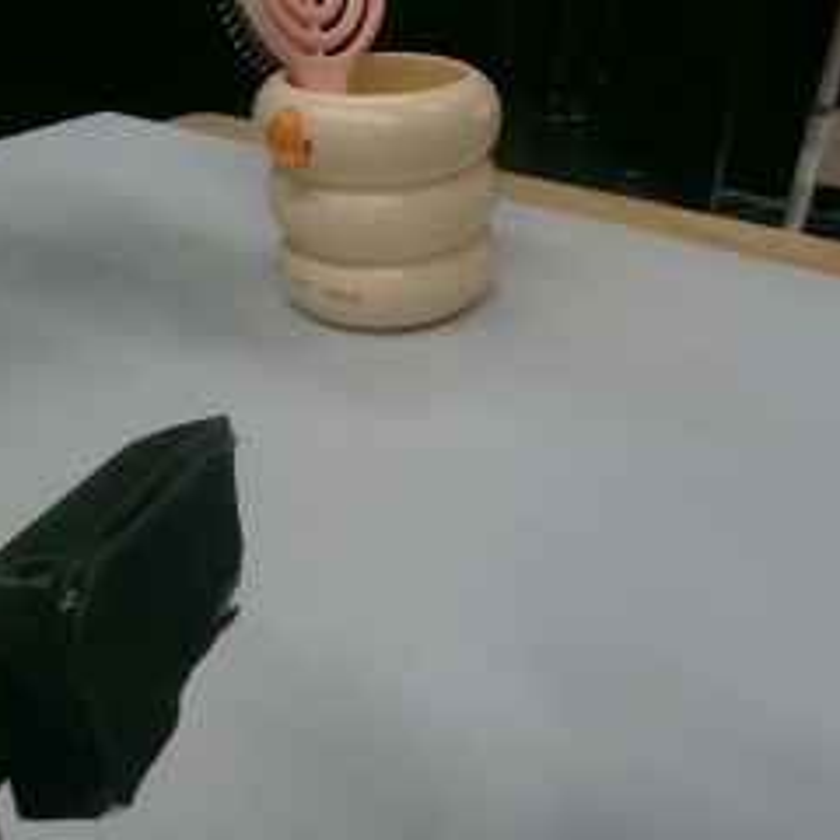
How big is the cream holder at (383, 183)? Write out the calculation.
Real span ≈ 9.5 cm
Edges: (267, 190), (495, 190)
Span in pixels = 495 - 267 = 228 px
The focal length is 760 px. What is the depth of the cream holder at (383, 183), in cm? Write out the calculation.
Depth = focal length · real span / span in pixels = 760 · 9.5 / 228 = 31.7 cm
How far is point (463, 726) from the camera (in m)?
0.186
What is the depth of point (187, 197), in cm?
47.2
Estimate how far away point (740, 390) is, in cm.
30.2
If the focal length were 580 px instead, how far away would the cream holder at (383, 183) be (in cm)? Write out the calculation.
Depth = focal length · real span / span in pixels = 580 · 9.5 / 228 = 24.2 cm
